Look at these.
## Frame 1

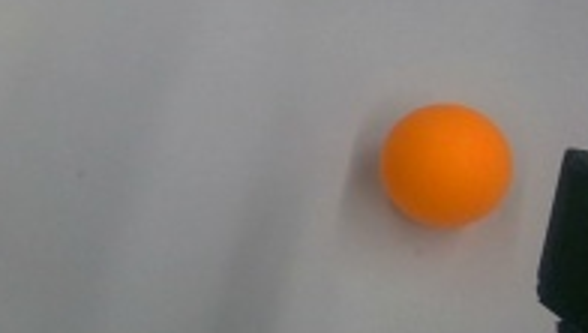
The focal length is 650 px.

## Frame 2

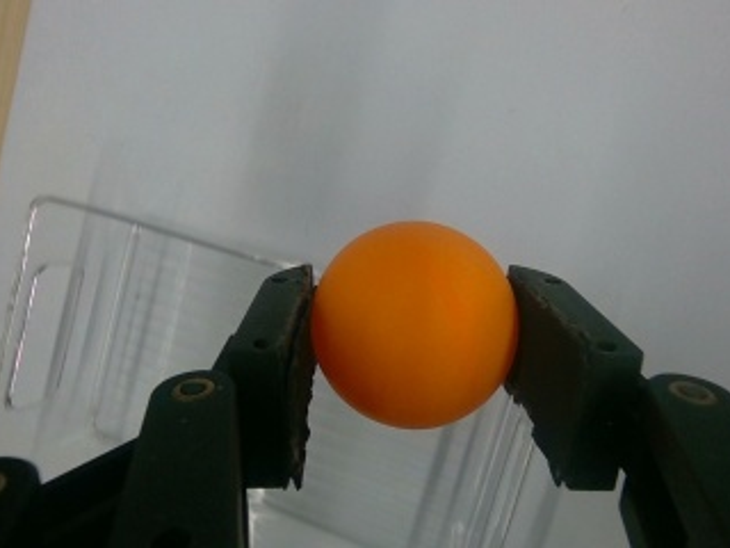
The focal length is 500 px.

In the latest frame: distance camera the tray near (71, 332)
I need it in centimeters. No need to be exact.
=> 35
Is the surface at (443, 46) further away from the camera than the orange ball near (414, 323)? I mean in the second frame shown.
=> yes
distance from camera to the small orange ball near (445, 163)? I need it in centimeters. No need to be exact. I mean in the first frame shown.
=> 21
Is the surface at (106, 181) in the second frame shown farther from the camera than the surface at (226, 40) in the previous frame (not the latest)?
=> yes
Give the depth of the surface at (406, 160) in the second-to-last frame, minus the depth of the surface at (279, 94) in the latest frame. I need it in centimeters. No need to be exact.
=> -8
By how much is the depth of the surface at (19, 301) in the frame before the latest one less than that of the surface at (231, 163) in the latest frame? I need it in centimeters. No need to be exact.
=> 8
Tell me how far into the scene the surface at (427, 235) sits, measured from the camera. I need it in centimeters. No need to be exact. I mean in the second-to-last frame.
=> 24
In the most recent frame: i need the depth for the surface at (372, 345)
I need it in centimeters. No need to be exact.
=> 8
